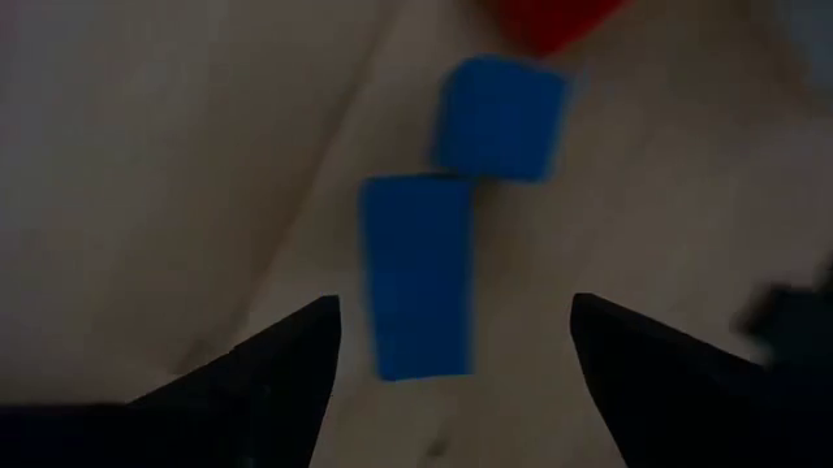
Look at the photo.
Looking through the camera, the blue bar at (417, 276) is about 5 inches away.
